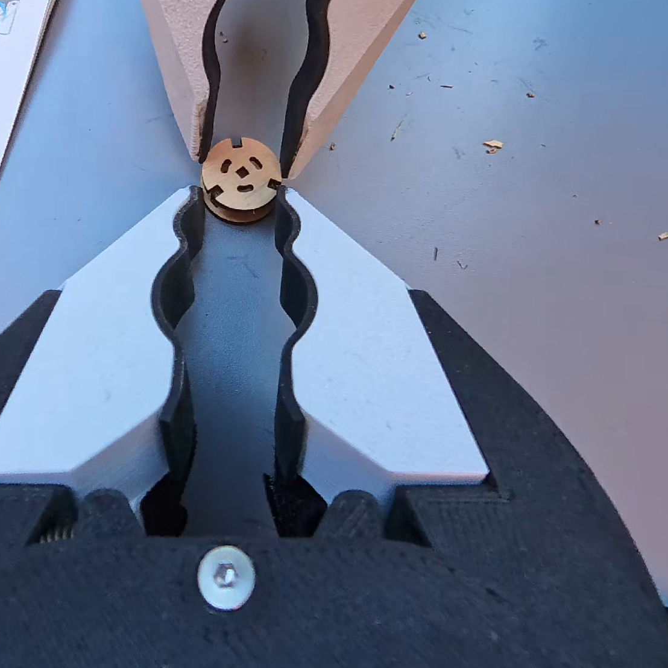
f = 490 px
depth reading for the surface at <60, 504> - 62 mm
the surface at <428, 79> z distance from camera - 172 mm
the surface at <43, 193> vs the surface at <445, 120> farther - The surface at <445, 120>
